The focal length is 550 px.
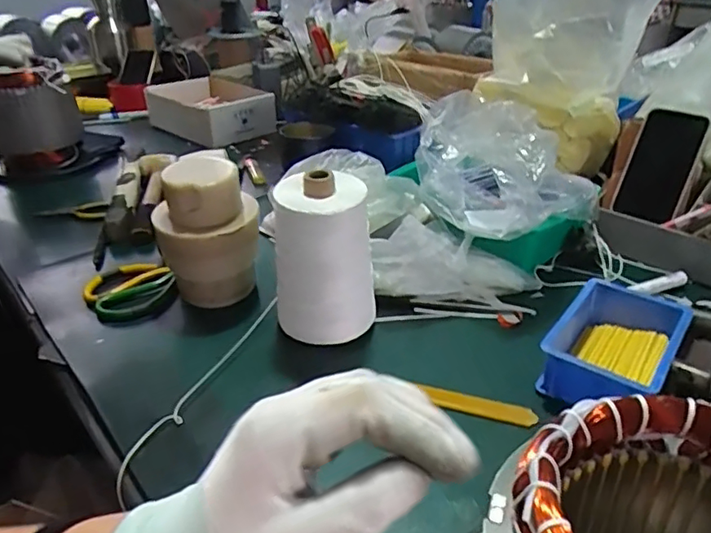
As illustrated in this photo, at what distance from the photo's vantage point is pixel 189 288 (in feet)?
2.06

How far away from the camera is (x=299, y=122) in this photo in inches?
37.85

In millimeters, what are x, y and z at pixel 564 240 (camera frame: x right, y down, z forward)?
(280, -34, 748)

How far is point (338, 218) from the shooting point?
1.671 ft

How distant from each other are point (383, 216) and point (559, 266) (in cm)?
23.8

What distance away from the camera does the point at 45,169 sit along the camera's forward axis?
3.319 ft

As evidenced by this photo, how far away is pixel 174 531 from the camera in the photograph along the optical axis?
0.24 m

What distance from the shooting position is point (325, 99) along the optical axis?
36.53 inches

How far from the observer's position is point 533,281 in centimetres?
67.0

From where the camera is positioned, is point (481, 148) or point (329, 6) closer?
point (481, 148)

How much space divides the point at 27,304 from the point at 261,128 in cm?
64.5

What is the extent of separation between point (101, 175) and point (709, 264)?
980mm

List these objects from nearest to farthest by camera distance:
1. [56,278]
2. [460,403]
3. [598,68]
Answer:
[460,403] < [56,278] < [598,68]

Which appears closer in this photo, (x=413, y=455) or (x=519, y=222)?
(x=413, y=455)

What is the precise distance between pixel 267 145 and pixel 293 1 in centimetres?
104.9

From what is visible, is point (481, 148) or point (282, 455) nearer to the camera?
point (282, 455)

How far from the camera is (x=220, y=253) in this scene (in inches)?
23.47

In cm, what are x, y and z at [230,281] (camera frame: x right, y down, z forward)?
(-14.3, 1.7, 62.9)

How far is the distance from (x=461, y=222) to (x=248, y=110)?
0.68m

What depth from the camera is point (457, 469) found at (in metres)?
0.22

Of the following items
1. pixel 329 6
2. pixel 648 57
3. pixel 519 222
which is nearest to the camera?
pixel 519 222

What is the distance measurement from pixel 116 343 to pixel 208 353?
0.383ft

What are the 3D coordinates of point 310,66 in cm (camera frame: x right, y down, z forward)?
(-11.1, -48.7, 134.9)
